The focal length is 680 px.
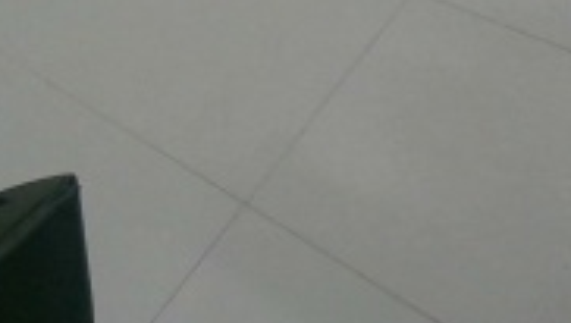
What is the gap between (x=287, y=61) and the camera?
23.1 centimetres

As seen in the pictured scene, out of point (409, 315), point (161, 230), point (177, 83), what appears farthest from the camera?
point (177, 83)

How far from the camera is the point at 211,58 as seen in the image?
0.240m

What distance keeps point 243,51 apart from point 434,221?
3.61 inches

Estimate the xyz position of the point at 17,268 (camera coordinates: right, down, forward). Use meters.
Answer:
(-0.029, 0.012, 0.078)

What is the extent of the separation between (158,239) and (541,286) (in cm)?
11.2

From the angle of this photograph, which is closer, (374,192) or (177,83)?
(374,192)

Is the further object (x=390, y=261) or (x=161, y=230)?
(x=161, y=230)

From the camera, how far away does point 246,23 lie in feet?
0.799

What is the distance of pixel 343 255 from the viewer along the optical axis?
0.192 metres

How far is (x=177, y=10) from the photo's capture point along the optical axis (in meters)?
0.255

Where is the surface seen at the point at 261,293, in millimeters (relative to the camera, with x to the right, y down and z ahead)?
(-6, 37, 193)

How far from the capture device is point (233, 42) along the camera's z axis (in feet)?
0.790

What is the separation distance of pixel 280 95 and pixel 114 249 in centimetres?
7.1

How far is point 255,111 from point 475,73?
71 millimetres

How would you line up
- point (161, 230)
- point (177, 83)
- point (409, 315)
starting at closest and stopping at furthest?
1. point (409, 315)
2. point (161, 230)
3. point (177, 83)

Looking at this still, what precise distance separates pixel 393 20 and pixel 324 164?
5.8 centimetres

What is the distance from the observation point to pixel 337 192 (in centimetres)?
20.2

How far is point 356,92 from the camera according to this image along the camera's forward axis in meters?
0.218

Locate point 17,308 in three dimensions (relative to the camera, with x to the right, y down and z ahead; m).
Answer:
(-0.029, 0.016, 0.077)

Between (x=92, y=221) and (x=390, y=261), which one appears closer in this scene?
(x=390, y=261)

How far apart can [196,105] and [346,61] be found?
0.052 metres

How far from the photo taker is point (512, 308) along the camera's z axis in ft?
0.567
